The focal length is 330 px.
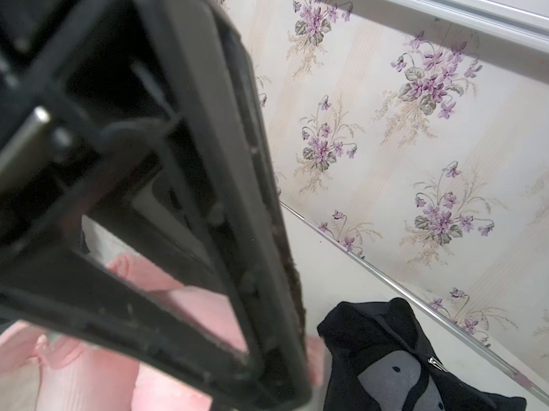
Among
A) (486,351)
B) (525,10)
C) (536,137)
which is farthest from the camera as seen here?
(486,351)

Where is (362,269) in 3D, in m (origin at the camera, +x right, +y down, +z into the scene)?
(0.153, 0.107, 0.612)

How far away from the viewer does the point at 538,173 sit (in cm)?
48.9

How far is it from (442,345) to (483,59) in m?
0.388

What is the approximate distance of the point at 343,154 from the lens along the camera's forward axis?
2.079 feet

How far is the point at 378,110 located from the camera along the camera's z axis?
58.0 cm

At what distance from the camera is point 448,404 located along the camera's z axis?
1.392 feet

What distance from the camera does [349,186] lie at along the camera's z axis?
2.115 ft

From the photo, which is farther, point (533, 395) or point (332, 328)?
point (533, 395)

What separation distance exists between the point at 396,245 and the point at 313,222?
16.3 centimetres

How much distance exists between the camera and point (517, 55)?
0.464 m

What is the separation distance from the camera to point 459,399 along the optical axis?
1.326 ft

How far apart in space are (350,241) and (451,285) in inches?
7.00

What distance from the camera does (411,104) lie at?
549 mm

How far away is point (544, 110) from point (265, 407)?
21.32 inches

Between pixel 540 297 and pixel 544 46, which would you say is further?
pixel 540 297

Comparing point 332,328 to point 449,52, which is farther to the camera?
point 449,52

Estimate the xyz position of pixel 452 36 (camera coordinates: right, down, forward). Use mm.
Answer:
(244, -219, 494)

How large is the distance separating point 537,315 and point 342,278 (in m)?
0.280

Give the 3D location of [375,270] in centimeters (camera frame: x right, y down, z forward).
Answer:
(18.7, 11.5, 65.0)

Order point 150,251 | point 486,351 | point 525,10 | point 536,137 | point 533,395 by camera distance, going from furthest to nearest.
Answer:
point 486,351, point 533,395, point 536,137, point 525,10, point 150,251

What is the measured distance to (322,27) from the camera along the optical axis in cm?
58.6

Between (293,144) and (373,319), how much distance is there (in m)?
0.365
